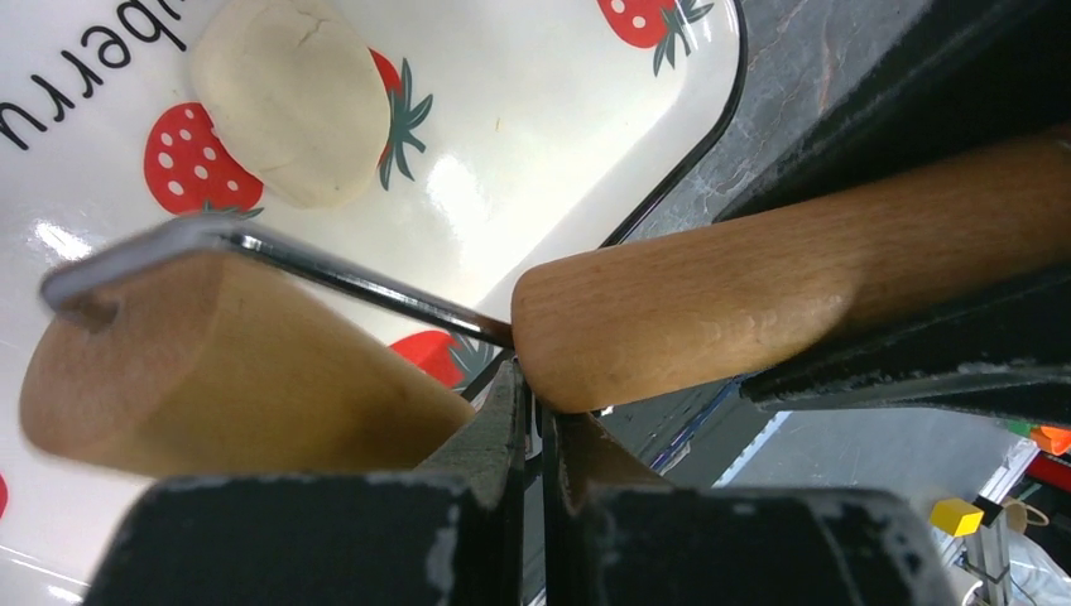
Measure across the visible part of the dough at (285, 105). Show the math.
Real span ~ 5.4 cm
Opposite edges: (229, 152), (362, 42)
Span in pixels = sqrt((362 - 229)**2 + (152 - 42)**2) = 173 px
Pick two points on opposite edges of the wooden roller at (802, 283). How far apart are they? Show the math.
Real span ~ 2.2 cm
Opposite edges: (783, 209), (817, 339)
Span in pixels = sqrt((817 - 783)**2 + (339 - 209)**2) = 134 px
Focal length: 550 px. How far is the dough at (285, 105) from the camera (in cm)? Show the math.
Distance from the camera = focal length * real span / span in pixels = 550 * 5.4 / 173 = 17.2 cm
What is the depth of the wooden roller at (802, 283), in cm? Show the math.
Distance from the camera = focal length * real span / span in pixels = 550 * 2.2 / 134 = 9.0 cm
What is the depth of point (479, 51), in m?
0.20
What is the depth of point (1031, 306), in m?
0.06
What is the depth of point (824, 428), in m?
0.40
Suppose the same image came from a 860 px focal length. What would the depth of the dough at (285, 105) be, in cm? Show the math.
Distance from the camera = focal length * real span / span in pixels = 860 * 5.4 / 173 = 26.8 cm
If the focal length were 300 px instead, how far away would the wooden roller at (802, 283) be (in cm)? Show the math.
Distance from the camera = focal length * real span / span in pixels = 300 * 2.2 / 134 = 4.9 cm
